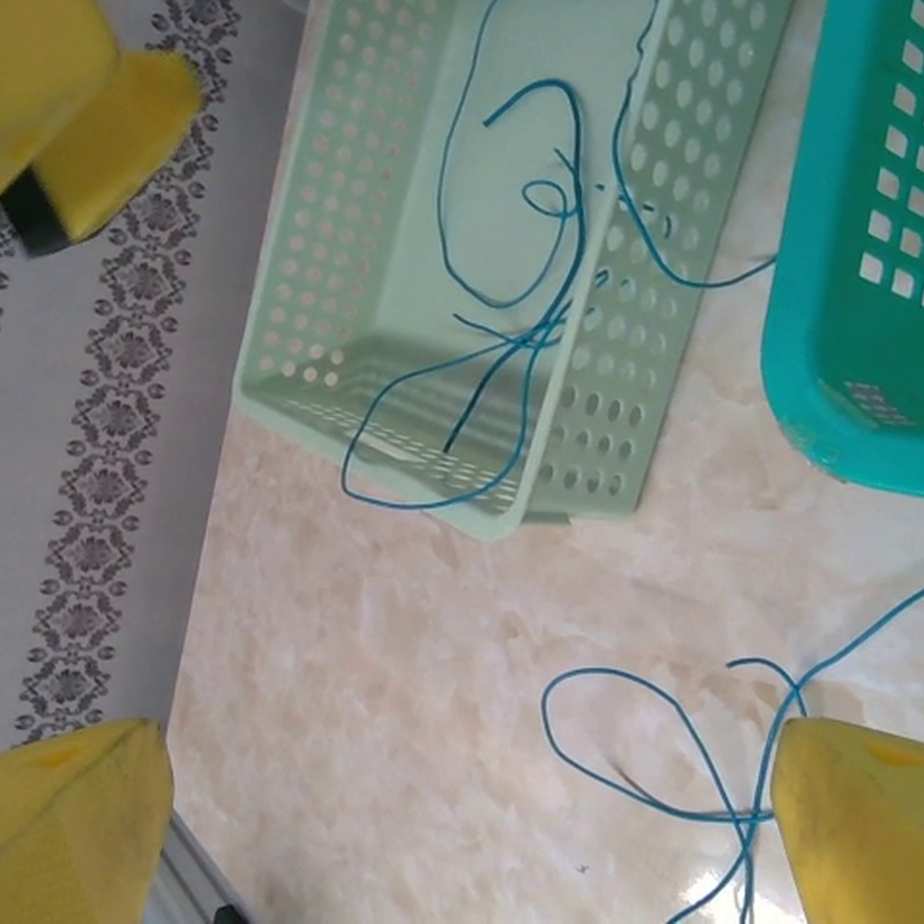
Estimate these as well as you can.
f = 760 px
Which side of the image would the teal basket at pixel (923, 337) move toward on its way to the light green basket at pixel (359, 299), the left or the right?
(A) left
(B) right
(A)
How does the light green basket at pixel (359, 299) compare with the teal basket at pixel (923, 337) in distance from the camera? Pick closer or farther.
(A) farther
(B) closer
(A)
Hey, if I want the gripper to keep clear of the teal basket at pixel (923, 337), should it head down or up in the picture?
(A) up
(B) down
(B)
